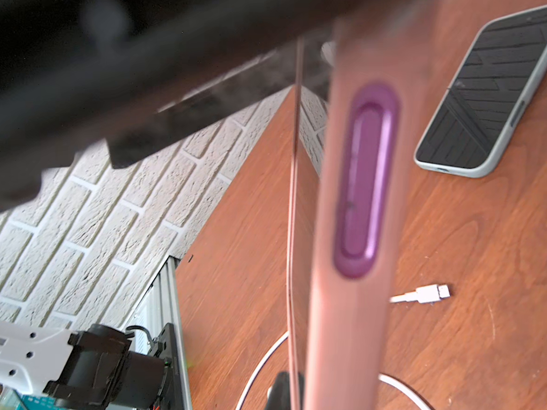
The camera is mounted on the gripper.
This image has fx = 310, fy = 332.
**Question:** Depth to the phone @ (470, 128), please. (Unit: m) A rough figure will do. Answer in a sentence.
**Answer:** The range from the camera to the phone @ (470, 128) is 0.27 meters.

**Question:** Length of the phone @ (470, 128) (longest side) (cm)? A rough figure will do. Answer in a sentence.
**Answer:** Along its longest axis, the phone @ (470, 128) measures 16 centimeters.

